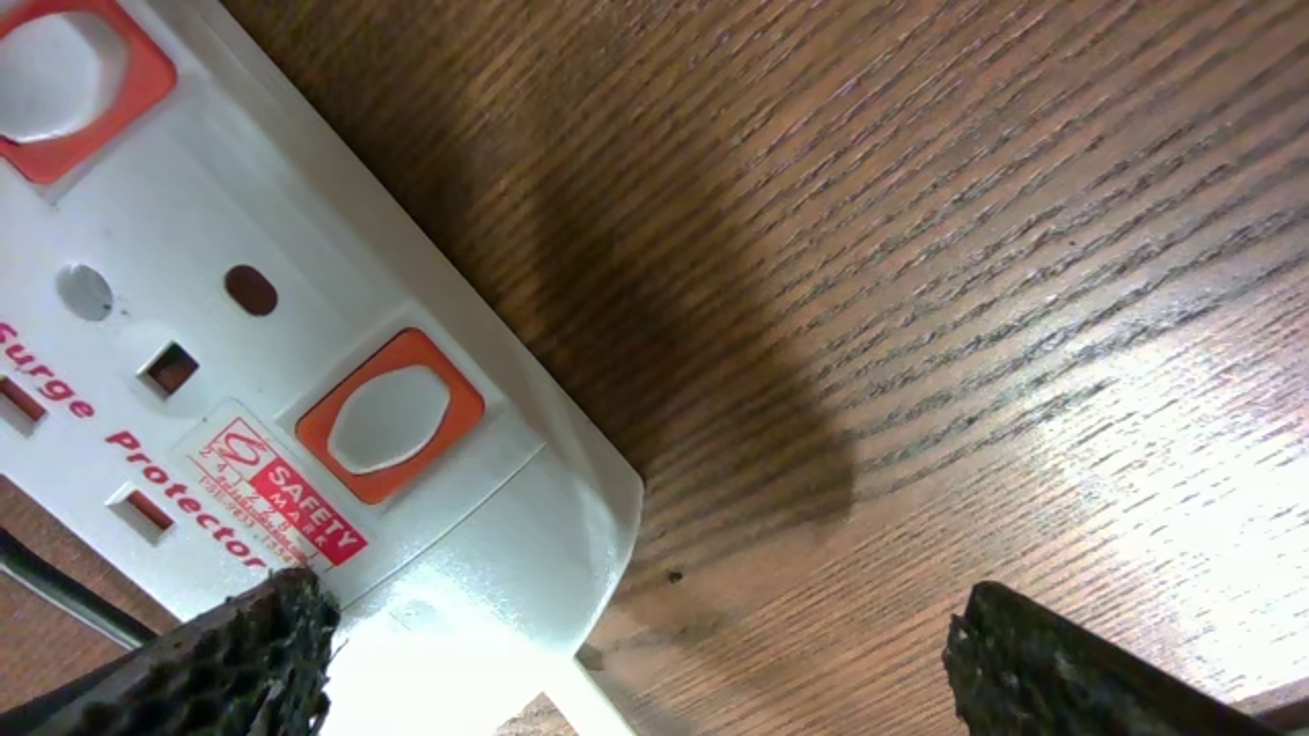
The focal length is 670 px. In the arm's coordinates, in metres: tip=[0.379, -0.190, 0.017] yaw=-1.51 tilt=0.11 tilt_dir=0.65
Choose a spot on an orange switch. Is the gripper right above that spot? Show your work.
Orange switch: at (401, 409)
Where the gripper would land: (658, 507)
Gap right in the picture ~ -0.035 m
Gap up in the picture ~ 0.028 m
Picture right, in the arm's axes = (cos(yaw), sin(yaw)) = (cos(-1.51), sin(-1.51)) = (0.061, -0.998)
Picture up, in the arm's axes = (-sin(yaw), cos(yaw)) = (0.998, 0.061)
Move = gap right * picture right + gap up * picture up = -0.035 * (0.061, -0.998) + 0.028 * (0.998, 0.061) = (0.026, 0.037) m
New position = tip + move = (0.379, -0.190) + (0.026, 0.037) = (0.405, -0.153) m
Distance to move = sqrt(0.026**2 + 0.037**2) = 0.045 m
Lined up (within 0.02 m)? 0.045 >= 0.02, so no
